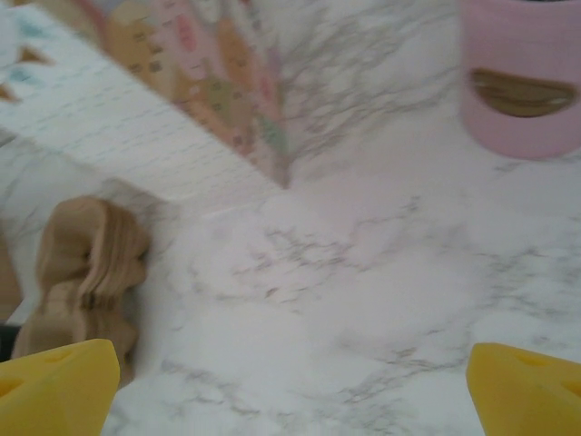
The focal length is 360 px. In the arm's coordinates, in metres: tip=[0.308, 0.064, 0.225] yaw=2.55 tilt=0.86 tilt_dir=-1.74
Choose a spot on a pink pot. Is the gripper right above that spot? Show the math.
Pink pot: at (521, 45)
Spot straight below the gripper: (413, 349)
Offset right in the picture ≈ 0.084 m
Offset up in the picture ≈ 0.139 m
Picture right, in the arm's axes = (cos(yaw), sin(yaw)) = (cos(2.55), sin(2.55)) = (-0.830, 0.558)
Picture up, in the arm's axes = (-sin(yaw), cos(yaw)) = (-0.558, -0.830)
Move = offset right · picture right + offset up · picture up = 0.084 · (-0.830, 0.558) + 0.139 · (-0.558, -0.830) = (-0.147, -0.068) m
Target = tip + move = (0.308, 0.064) + (-0.147, -0.068) = (0.161, -0.004) m
Distance to move = √((-0.147)² + (-0.068)²) = 0.162 m
Lined up (within 0.02 m)? 0.162 ≥ 0.02, so no
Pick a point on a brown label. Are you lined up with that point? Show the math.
Brown label: at (517, 95)
Spot straight below the gripper: (413, 349)
Offset right in the picture ≈ 0.086 m
Offset up in the picture ≈ 0.140 m
Picture right, in the arm's axes = (cos(yaw), sin(yaw)) = (cos(2.55), sin(2.55)) = (-0.830, 0.558)
Picture up, in the arm's axes = (-sin(yaw), cos(yaw)) = (-0.558, -0.830)
Move = offset right · picture right + offset up · picture up = 0.086 · (-0.830, 0.558) + 0.140 · (-0.558, -0.830) = (-0.149, -0.068) m
Target = tip + move = (0.308, 0.064) + (-0.149, -0.068) = (0.159, -0.004) m
Distance to move = √((-0.149)² + (-0.068)²) = 0.164 m
Lined up (within 0.02 m)? 0.164 ≥ 0.02, so no
